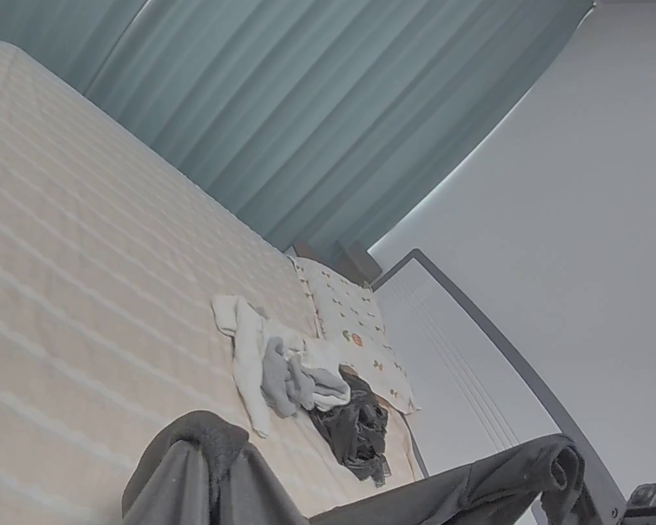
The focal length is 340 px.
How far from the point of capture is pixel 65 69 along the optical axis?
1.142 meters

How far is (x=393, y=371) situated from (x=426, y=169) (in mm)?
1199

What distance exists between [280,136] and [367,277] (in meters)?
0.826

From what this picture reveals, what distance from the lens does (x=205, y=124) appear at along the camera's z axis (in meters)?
1.483

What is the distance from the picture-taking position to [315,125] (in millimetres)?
1635

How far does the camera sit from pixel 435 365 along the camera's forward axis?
1215 mm

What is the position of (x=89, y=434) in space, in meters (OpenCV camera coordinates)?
(-0.248, 0.195, 0.279)

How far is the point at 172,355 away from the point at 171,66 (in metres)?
1.422

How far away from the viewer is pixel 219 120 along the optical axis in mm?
1495

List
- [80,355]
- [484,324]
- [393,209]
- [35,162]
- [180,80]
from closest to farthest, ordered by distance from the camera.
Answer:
[80,355] < [35,162] < [484,324] < [180,80] < [393,209]

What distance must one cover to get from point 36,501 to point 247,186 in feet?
5.359

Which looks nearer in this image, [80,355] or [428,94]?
[80,355]

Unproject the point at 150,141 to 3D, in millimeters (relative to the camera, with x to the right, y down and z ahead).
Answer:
(-836, -611, 1438)

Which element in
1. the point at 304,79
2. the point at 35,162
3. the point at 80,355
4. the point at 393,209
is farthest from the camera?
the point at 393,209

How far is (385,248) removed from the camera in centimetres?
194.0

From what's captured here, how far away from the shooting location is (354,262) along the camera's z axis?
1862 millimetres

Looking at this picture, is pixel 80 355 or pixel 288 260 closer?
pixel 80 355

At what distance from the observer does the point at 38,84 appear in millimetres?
761

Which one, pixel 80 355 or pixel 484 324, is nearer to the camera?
pixel 80 355

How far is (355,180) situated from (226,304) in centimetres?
130.1

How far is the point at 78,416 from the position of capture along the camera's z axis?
281 mm

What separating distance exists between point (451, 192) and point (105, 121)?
1.679 m

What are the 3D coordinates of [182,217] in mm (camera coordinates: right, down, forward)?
(-420, -135, 923)
